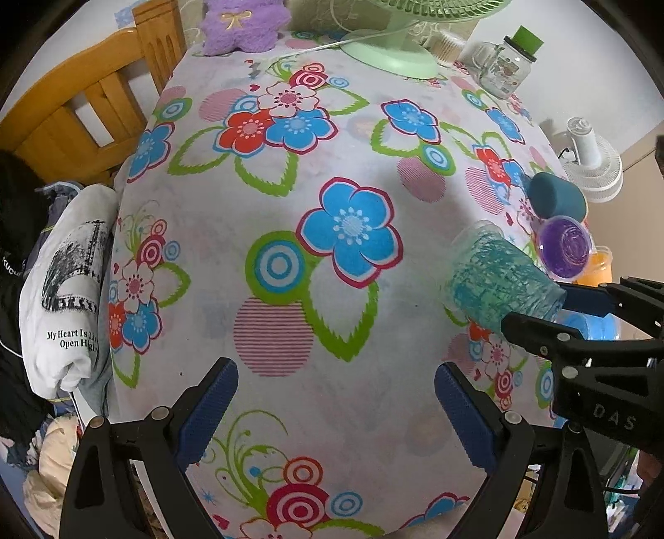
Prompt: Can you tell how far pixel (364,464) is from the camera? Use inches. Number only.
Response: 6.4

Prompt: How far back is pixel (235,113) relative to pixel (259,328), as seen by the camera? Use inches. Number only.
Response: 1.5

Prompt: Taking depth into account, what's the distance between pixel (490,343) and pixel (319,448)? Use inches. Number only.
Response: 6.9

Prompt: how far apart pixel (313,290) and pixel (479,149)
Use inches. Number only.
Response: 11.3

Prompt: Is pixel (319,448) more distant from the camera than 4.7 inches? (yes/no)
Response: Yes.

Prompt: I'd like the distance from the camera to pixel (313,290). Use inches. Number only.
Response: 7.3

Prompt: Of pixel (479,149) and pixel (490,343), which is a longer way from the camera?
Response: pixel (479,149)

